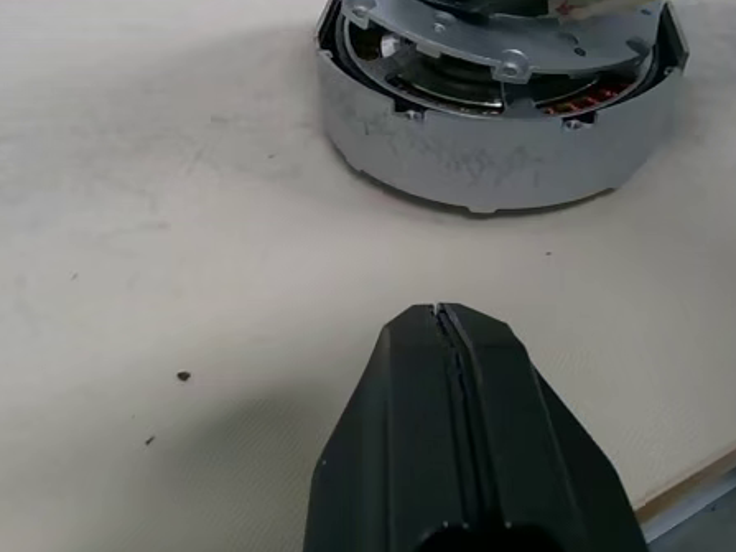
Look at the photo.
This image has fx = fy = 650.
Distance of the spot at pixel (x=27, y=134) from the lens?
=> I'd say 173 mm.
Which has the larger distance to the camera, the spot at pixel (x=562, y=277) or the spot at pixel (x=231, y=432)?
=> The spot at pixel (x=562, y=277) is more distant.
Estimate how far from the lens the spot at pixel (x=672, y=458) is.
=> The camera is 114 mm from the spot at pixel (x=672, y=458).
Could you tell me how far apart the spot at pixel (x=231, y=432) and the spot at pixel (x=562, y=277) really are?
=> Roughly 77 mm.
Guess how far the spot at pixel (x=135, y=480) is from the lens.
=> Close to 111 mm.
